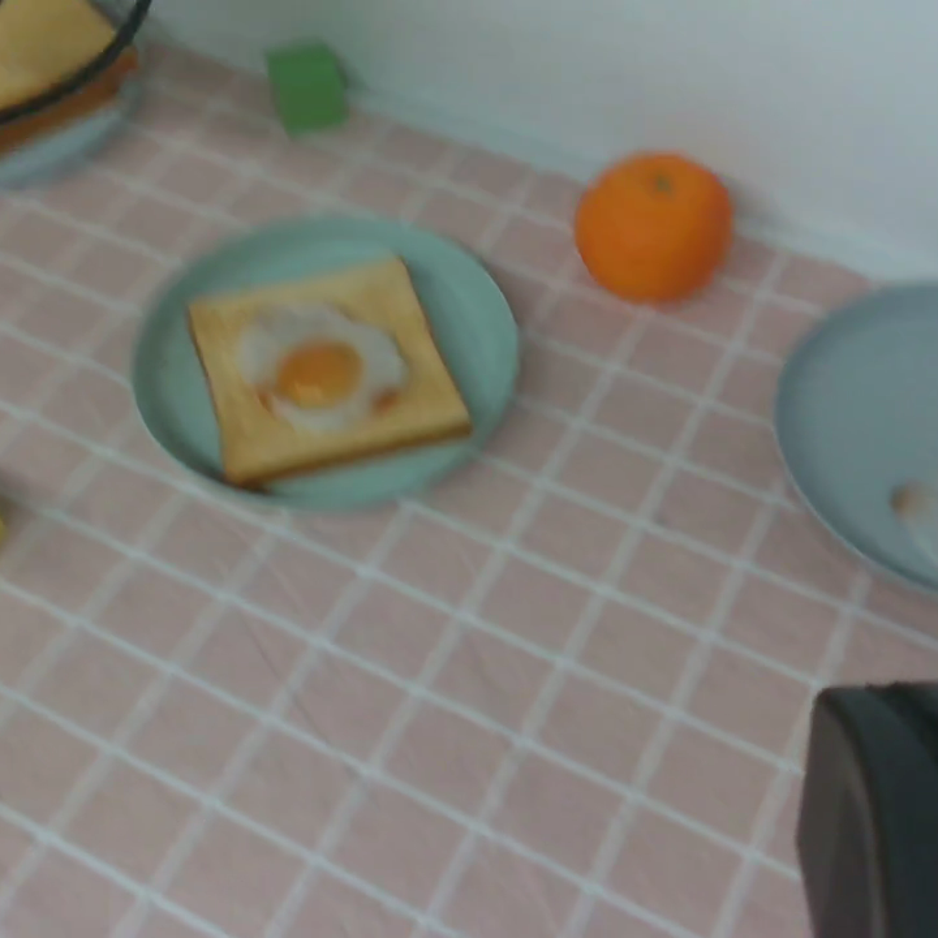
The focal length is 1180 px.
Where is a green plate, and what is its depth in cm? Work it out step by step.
Location: (298, 249)
Opposite edges: (132, 364), (517, 364)
Size in pixels = 517 - 132 = 385 px
Physical size ≈ 19.0 cm
Depth = focal length * physical size / size in pixels = 1180 * 19.0 / 385 = 58.2 cm
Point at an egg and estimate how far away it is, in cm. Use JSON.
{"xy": [322, 366], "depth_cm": 56.2}
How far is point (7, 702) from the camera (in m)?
0.496
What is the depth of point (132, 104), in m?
0.723
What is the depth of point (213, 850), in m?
0.458
